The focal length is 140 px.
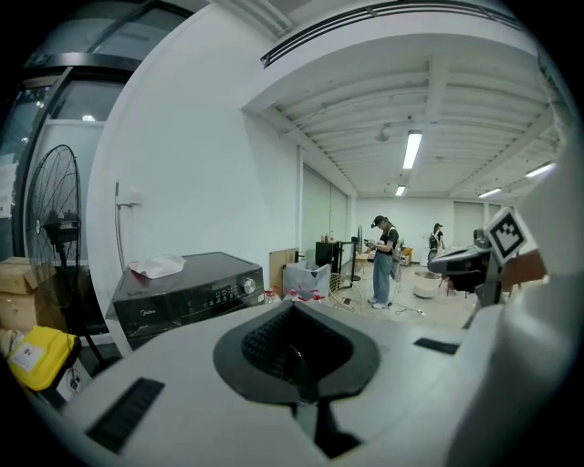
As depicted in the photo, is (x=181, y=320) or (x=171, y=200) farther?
(x=171, y=200)

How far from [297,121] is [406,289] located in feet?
13.537

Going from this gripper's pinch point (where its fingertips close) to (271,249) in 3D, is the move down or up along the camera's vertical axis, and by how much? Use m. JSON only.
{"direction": "down", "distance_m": 0.162}

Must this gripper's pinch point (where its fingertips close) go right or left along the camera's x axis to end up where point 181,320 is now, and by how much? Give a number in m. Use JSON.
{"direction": "left", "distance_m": 0.381}

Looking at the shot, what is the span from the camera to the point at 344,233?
199.85 inches

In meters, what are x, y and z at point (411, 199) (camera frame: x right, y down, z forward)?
(4.927, -1.397, 4.494)

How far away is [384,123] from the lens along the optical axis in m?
1.515

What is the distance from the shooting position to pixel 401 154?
219.4 centimetres

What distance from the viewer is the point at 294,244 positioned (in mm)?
2222

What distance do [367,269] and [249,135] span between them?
4754 mm

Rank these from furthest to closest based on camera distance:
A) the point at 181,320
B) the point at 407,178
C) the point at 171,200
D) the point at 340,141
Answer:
the point at 407,178 > the point at 340,141 > the point at 171,200 > the point at 181,320

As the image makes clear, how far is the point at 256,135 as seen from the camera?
1.473m

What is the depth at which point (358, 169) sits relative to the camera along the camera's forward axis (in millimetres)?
3386

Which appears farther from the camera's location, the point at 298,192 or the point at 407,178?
the point at 407,178

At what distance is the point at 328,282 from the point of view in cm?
195.3

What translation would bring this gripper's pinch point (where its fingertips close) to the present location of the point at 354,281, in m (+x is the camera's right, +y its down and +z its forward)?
(1.630, 1.205, 3.191)

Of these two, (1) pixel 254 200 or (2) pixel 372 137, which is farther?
(2) pixel 372 137

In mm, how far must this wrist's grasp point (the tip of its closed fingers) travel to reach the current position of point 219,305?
506

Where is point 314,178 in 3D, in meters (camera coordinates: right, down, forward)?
(0.520, -1.263, 3.005)

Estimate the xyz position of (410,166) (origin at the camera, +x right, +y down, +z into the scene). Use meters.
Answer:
(2.278, -1.289, 2.004)

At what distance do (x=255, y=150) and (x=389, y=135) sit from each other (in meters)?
1.751

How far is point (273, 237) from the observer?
1819 mm

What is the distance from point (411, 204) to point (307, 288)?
5818 millimetres

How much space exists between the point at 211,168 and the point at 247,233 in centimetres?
76.5

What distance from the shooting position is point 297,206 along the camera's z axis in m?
2.234

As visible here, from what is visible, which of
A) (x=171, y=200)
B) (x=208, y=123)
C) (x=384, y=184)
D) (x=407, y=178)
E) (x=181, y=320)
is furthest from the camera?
(x=384, y=184)

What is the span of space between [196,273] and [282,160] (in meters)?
1.888
